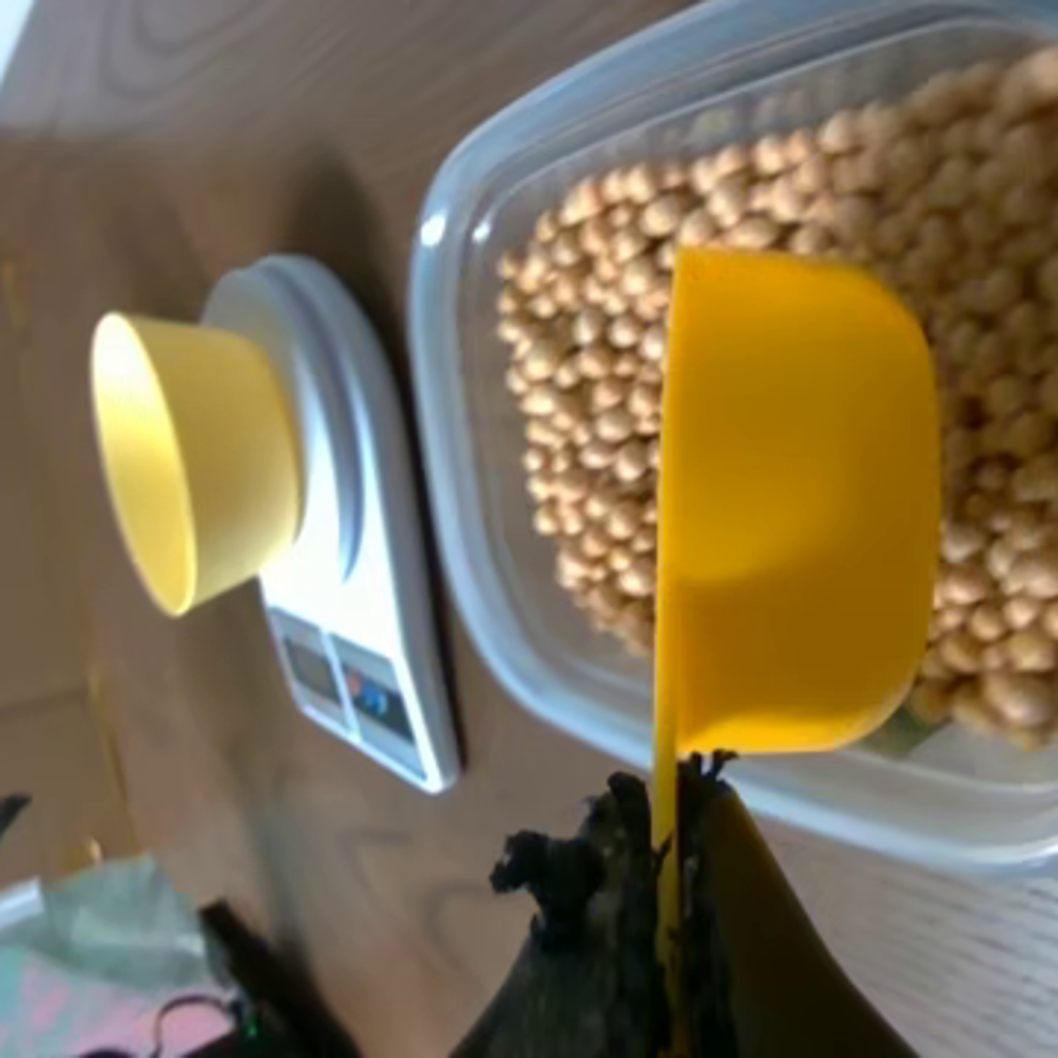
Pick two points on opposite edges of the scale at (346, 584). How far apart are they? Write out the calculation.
Real span ~ 22.0 cm
Edge pixels: (279, 258), (389, 767)
Span in the image = sqrt((389 - 279)**2 + (767 - 258)**2) = 521 px
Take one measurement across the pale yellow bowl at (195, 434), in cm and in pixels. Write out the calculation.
Real span ~ 10.0 cm
Edge pixels: (179, 326), (223, 590)
Span in the image = sqrt((223 - 179)**2 + (590 - 326)**2) = 268 px
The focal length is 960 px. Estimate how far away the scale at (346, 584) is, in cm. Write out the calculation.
Distance = focal length * real span / span in the image = 960 * 22.0 / 521 = 40.5 cm
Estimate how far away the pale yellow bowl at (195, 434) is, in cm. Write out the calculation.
Distance = focal length * real span / span in the image = 960 * 10.0 / 268 = 35.8 cm
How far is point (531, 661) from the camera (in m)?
0.200
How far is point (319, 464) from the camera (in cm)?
35.9
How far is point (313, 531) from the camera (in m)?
0.378
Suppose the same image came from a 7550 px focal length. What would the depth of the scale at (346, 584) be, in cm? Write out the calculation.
Distance = focal length * real span / span in the image = 7550 * 22.0 / 521 = 318.8 cm
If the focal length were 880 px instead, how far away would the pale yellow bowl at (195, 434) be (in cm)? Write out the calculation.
Distance = focal length * real span / span in the image = 880 * 10.0 / 268 = 32.8 cm
